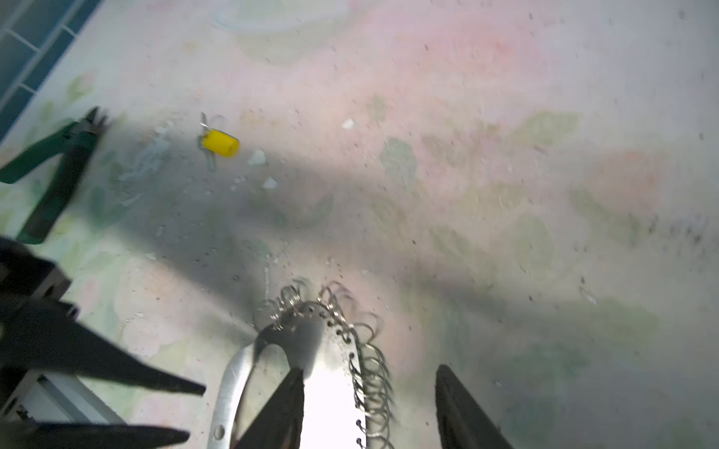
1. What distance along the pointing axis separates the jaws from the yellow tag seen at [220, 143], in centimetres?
Approximately 22.4 centimetres.
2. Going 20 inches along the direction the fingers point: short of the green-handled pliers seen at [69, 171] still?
Nope.
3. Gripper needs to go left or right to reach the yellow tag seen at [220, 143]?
Left.
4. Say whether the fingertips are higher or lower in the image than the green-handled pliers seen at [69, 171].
Lower.
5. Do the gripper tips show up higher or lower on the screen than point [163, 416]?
Higher.
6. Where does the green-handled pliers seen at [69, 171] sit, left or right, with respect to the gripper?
Left.
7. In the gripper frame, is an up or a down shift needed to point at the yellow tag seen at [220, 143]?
Up.
